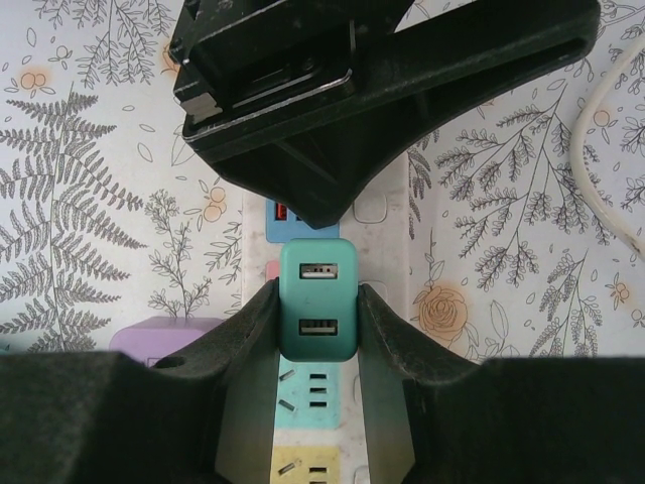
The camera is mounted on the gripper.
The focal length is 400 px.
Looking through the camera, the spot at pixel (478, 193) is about 21.5 centimetres away.
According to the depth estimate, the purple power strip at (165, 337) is 17.9 centimetres from the camera.
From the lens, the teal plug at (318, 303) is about 12.8 centimetres away.
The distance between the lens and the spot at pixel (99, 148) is 21.5 centimetres.
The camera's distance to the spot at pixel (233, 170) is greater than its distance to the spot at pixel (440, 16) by 2.9 centimetres.
